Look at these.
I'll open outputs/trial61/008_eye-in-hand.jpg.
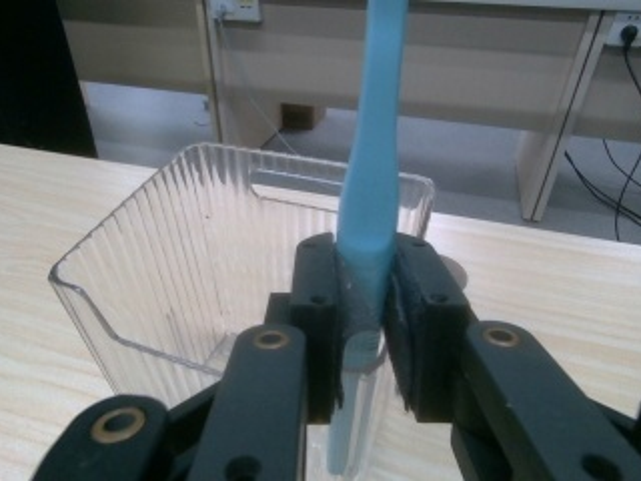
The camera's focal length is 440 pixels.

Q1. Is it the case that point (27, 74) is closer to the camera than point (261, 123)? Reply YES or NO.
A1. YES

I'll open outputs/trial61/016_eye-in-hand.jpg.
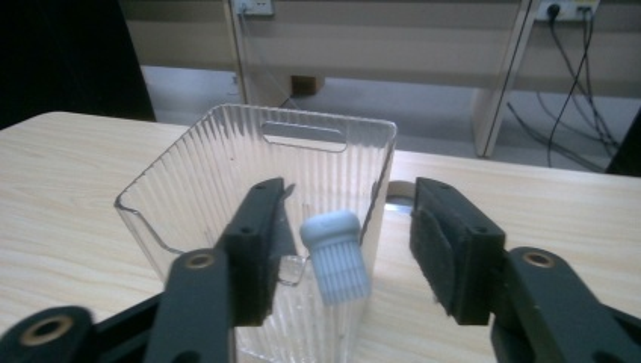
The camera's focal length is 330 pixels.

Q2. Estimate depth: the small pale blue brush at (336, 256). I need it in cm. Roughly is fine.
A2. 6

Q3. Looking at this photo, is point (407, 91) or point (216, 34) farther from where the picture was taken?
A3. point (407, 91)

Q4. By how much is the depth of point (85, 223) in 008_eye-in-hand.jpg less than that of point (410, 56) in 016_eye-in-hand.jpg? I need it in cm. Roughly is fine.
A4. 98

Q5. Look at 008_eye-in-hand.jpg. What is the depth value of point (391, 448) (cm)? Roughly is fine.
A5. 20

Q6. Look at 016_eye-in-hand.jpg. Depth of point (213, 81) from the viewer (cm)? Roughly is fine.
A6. 242

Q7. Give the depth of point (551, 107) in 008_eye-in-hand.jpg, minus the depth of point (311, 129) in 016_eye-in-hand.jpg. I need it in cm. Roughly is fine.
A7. 109

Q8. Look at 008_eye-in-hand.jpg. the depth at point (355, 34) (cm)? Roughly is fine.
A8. 133

